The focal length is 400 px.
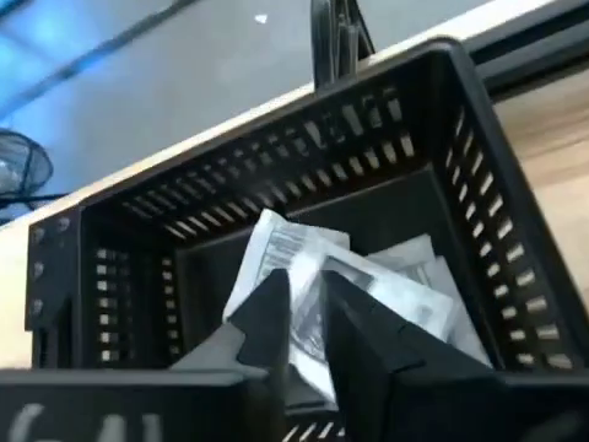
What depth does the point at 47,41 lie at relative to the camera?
185.7 cm

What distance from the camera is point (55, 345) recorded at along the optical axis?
0.609 ft

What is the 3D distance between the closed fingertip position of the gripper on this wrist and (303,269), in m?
0.051

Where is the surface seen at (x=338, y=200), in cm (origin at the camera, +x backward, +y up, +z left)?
(-17.4, 0.9, -1.9)

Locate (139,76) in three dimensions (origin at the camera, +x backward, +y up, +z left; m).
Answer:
(-1.478, 0.547, 0.590)

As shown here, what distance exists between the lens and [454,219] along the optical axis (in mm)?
153

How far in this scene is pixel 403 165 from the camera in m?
0.163

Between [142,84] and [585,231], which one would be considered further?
[142,84]

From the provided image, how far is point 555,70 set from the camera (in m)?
0.150

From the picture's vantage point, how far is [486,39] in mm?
150

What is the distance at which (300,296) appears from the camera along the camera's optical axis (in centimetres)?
15.8

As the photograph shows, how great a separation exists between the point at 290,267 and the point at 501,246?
7.7 centimetres

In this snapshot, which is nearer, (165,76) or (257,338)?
(257,338)

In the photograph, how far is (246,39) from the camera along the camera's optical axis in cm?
129.7

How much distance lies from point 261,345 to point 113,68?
5.834 ft

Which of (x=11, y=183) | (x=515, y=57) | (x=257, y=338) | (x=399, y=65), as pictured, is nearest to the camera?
(x=257, y=338)

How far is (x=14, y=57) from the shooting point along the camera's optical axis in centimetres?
194.9

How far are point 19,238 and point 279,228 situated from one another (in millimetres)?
193

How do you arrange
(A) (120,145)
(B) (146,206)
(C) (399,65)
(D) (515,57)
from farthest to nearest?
(A) (120,145) → (B) (146,206) → (D) (515,57) → (C) (399,65)

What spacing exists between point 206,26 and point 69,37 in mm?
841

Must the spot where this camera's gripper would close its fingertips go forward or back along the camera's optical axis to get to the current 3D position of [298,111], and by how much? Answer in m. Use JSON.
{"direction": "forward", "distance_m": 0.029}

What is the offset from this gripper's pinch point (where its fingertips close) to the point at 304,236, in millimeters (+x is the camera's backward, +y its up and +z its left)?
(-55, 14, 0)

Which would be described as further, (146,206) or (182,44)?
(182,44)

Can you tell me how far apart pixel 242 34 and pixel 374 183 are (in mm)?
1308

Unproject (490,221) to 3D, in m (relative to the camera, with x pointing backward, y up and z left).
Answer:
(-0.126, 0.000, -0.060)

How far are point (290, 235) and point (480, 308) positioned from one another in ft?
0.249

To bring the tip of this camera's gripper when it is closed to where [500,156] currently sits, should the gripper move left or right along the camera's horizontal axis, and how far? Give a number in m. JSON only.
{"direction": "right", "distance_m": 0.051}
